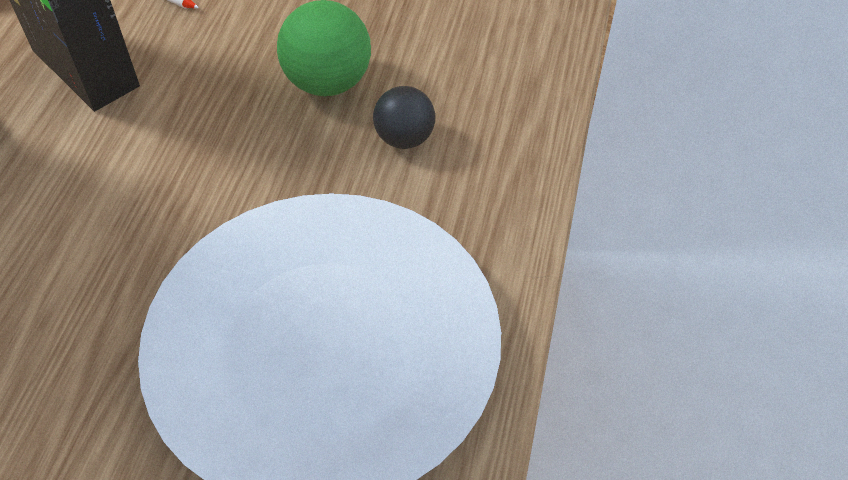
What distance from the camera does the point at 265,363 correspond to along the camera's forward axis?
518 millimetres

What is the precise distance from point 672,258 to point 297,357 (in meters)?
0.91

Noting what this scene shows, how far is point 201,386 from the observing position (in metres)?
0.50

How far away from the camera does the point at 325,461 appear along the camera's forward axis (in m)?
0.48

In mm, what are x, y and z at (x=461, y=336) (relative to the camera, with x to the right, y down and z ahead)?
(22, 56, 520)

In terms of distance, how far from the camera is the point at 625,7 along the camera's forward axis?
165.2 cm

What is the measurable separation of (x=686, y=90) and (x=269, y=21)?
3.293 ft

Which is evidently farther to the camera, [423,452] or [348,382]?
[348,382]

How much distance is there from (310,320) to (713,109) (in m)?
1.14

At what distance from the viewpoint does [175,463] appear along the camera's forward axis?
19.14 inches

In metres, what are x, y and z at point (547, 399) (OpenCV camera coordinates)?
(0.163, 0.211, 1.180)

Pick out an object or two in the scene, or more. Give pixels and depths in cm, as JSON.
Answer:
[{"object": "plate", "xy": [320, 344], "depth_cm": 52.6}]

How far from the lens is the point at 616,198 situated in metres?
1.38

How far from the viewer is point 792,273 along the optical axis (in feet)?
4.27

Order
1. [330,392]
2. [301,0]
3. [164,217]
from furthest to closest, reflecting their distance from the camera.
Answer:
[301,0] > [164,217] > [330,392]

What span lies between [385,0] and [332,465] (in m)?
0.40

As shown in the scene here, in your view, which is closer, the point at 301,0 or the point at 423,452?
the point at 423,452

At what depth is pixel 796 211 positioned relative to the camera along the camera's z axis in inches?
53.89
